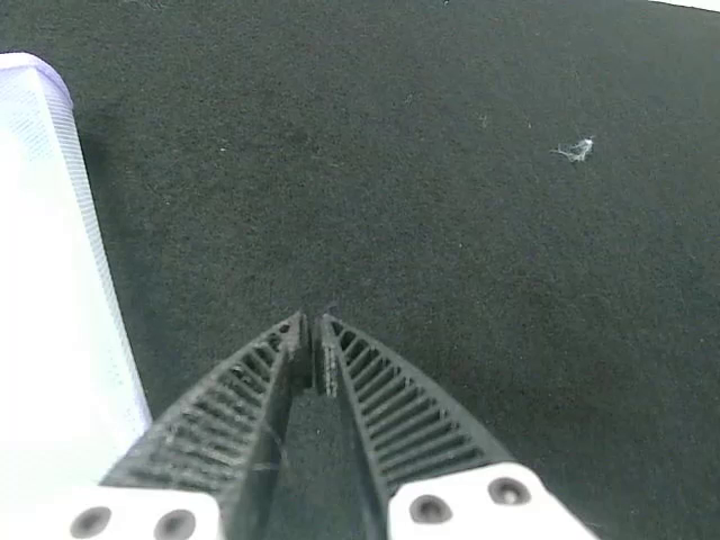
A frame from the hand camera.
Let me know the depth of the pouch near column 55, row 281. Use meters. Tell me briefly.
The distance from the camera to the pouch near column 55, row 281 is 0.190 meters.
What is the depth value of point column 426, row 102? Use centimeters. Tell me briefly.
Measured from the camera, point column 426, row 102 is 28.3 centimeters away.
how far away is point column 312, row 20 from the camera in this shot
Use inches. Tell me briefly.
The estimated depth of point column 312, row 20 from the camera is 12.0 inches.
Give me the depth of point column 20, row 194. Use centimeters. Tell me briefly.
Point column 20, row 194 has a depth from the camera of 20.3 centimeters.
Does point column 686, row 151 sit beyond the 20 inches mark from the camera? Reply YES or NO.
NO
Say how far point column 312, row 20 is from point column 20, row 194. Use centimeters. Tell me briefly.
Point column 312, row 20 and point column 20, row 194 are 18.8 centimeters apart.
